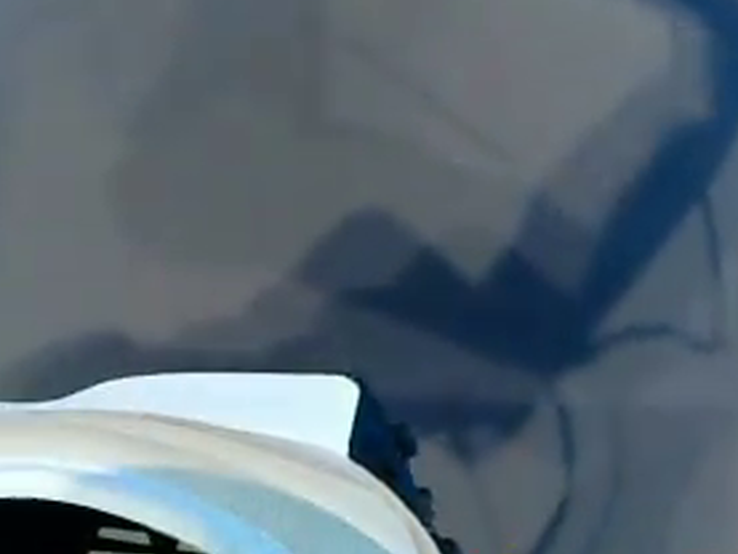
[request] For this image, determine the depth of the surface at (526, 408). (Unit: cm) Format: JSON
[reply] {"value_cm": 38}
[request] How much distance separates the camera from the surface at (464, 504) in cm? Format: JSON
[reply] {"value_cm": 37}
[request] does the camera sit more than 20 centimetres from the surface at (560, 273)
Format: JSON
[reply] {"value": true}
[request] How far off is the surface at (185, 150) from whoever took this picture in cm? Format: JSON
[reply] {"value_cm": 40}
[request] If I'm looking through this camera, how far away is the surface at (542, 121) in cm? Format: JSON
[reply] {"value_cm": 41}
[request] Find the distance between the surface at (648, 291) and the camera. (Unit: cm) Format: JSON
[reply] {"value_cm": 39}
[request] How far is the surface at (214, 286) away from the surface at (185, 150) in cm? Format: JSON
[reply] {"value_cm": 10}
